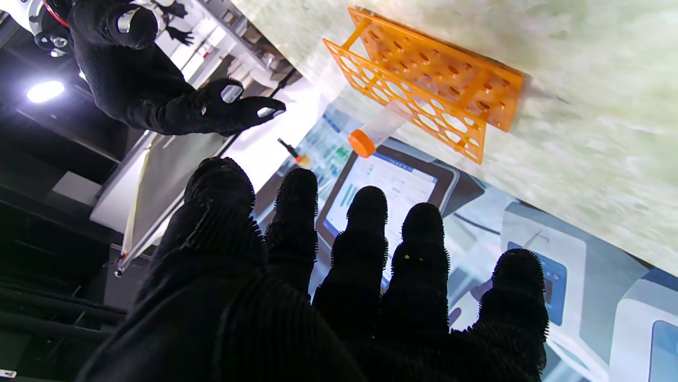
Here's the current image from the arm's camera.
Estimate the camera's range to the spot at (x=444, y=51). approximately 28 centimetres
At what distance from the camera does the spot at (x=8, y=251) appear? approximately 322 centimetres
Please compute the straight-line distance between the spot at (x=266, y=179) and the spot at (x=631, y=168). approximately 110 centimetres
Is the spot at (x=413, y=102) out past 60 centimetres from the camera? no
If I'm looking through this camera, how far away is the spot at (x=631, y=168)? approximately 23 centimetres
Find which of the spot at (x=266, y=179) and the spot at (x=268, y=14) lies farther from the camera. the spot at (x=266, y=179)
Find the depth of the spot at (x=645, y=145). approximately 20 centimetres
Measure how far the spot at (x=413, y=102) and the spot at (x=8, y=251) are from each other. approximately 487 centimetres
